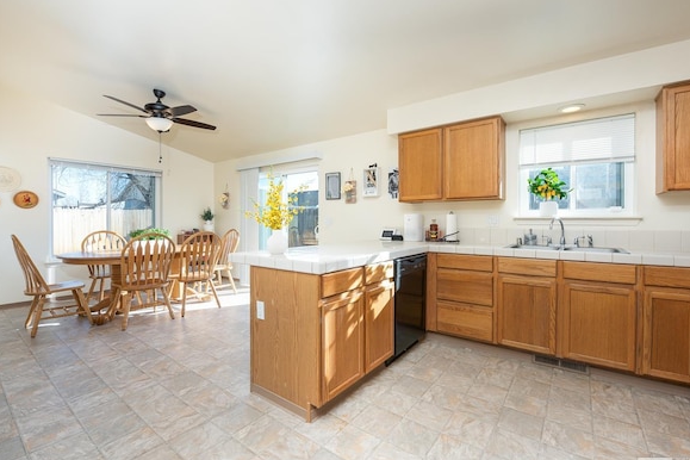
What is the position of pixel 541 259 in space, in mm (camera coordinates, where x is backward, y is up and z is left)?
(-2394, -222, -1504)

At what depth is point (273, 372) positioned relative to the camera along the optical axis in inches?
78.5

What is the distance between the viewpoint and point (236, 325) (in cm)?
347

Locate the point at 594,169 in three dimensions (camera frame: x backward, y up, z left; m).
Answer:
(-2.71, 0.52, -2.17)

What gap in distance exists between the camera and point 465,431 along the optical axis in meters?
1.70

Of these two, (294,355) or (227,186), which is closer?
(294,355)

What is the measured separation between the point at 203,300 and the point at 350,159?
2.81 metres

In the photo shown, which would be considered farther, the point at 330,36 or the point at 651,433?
the point at 330,36

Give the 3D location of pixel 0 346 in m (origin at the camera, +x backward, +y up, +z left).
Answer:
(-2.95, -1.03, 3.05)

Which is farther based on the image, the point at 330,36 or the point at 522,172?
the point at 522,172

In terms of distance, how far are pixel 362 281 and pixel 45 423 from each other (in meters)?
1.94

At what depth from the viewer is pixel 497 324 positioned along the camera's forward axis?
8.48ft

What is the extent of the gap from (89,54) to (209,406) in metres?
3.41

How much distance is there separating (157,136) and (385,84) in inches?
161

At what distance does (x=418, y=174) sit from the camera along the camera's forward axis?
3247 millimetres

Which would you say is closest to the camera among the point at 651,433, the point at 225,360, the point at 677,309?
the point at 651,433

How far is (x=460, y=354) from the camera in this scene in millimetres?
2694

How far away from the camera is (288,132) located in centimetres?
440

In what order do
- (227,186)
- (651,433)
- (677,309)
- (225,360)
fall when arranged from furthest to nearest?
(227,186) > (225,360) > (677,309) > (651,433)

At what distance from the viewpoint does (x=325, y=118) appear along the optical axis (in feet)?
12.6

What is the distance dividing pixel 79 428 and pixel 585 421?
2.80m

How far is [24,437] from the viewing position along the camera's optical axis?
5.64 ft

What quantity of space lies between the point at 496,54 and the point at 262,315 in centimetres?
256
